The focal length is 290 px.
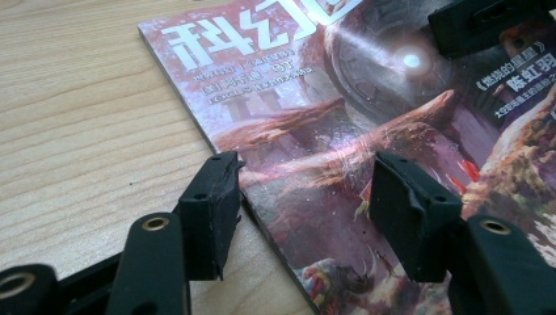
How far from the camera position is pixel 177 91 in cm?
14.0

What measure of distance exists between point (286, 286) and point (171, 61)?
0.124m

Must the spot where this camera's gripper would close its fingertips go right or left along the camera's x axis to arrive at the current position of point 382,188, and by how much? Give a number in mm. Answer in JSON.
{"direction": "right", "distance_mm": 22}

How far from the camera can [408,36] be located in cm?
16.6

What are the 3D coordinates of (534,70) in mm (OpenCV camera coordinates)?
(146, -50, 161)

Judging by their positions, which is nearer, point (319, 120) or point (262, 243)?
point (262, 243)

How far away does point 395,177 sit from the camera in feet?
0.263

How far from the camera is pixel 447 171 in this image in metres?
0.109

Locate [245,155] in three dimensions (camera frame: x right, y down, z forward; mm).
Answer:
(-13, -1, 116)

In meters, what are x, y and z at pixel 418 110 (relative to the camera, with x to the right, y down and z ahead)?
(0.066, -0.022, 0.134)

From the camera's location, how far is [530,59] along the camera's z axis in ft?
0.540

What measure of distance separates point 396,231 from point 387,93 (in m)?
0.085

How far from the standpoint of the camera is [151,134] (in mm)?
125

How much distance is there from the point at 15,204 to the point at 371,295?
12.6cm

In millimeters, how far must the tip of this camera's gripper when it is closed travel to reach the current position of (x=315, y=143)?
20

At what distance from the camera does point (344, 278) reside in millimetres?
94

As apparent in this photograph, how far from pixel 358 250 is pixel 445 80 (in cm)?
10.8

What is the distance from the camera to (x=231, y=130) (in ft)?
0.413

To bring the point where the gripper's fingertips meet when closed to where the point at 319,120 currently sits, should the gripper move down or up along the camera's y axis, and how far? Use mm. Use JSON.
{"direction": "up", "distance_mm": 25}

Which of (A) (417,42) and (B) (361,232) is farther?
(A) (417,42)

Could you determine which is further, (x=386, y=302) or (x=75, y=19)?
(x=75, y=19)

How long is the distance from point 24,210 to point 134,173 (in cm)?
3.7

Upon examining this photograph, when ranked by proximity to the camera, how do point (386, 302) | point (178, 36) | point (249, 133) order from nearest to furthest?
point (386, 302) < point (249, 133) < point (178, 36)

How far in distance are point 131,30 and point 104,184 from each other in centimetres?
10.8

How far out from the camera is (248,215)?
108 mm

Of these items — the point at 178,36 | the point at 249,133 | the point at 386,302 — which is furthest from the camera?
the point at 178,36

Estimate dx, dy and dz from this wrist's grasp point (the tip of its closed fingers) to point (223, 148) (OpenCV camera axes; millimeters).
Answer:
(-32, -11, 6)
